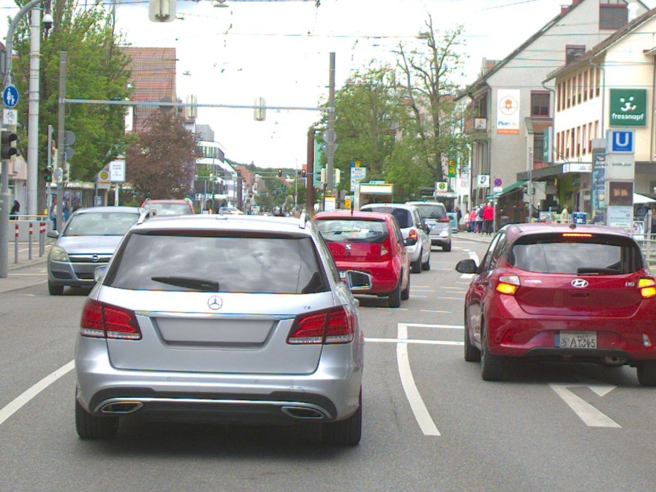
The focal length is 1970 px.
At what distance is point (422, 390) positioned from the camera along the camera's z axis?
17184 mm

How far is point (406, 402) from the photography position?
15836 mm

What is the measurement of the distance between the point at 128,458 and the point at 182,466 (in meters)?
0.47

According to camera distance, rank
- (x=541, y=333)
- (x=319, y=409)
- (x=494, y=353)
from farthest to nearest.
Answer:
1. (x=494, y=353)
2. (x=541, y=333)
3. (x=319, y=409)

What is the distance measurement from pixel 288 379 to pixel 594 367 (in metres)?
6.86

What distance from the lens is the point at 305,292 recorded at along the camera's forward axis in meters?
11.5

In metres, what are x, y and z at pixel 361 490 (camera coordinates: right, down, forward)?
(0.19, 1.34, 10.88)

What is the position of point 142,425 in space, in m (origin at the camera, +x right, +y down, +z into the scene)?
(-1.08, 1.04, 11.46)

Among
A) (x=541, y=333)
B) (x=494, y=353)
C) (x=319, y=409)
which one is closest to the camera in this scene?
(x=319, y=409)

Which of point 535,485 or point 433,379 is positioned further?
point 433,379

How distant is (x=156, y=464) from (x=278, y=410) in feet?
2.75

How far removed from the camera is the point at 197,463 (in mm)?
11696

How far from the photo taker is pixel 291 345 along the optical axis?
37.5 feet

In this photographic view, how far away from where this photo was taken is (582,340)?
1766 centimetres

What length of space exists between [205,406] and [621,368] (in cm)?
729

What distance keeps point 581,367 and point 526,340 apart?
554mm

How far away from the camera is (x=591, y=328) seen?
57.7 ft

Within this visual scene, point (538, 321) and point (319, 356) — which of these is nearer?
point (319, 356)

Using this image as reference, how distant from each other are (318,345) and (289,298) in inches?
12.9

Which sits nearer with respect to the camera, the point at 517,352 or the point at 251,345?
the point at 251,345

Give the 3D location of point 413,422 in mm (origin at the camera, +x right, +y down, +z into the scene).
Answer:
(627, 1291, 14466)

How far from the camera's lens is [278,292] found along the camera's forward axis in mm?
11471

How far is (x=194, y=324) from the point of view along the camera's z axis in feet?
37.5
